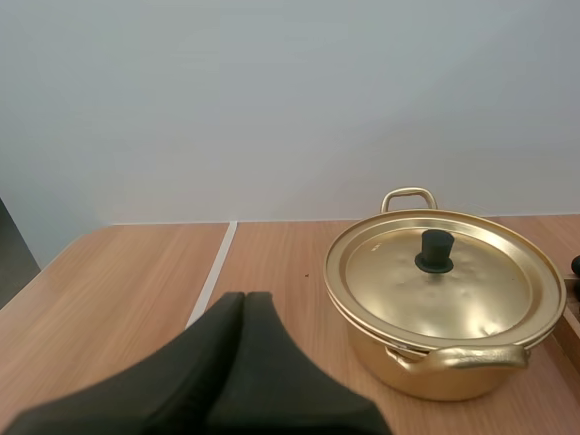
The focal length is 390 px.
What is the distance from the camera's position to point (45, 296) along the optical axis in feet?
1.401

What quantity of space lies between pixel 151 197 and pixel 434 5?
0.412 meters

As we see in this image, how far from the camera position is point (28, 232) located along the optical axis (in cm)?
59.3

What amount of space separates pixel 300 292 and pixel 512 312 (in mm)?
200

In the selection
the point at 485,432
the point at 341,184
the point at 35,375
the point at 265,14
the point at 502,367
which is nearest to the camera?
the point at 502,367

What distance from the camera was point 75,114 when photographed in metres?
0.484

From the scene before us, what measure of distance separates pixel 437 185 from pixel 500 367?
1.041ft

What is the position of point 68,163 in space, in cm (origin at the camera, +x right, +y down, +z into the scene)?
(-29.9, -7.3, 52.2)

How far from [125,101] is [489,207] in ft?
1.549

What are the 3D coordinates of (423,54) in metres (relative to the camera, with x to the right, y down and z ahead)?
(0.142, -0.174, 0.411)

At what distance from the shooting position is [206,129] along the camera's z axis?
1.565 feet

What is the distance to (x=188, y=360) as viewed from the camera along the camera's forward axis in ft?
0.246

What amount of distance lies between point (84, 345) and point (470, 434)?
0.327 metres

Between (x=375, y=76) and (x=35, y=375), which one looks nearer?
(x=35, y=375)

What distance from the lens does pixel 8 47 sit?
0.448m

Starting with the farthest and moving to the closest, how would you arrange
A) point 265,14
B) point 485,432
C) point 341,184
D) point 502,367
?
1. point 341,184
2. point 265,14
3. point 485,432
4. point 502,367

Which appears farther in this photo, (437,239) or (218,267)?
(218,267)

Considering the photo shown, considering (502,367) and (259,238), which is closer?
(502,367)

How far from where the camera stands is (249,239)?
1.634ft

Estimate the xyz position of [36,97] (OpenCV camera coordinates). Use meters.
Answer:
(-0.314, -0.149, 0.477)

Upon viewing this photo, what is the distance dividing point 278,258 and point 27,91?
14.61 inches

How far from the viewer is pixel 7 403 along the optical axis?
309mm

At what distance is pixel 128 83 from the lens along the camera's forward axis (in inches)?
17.98
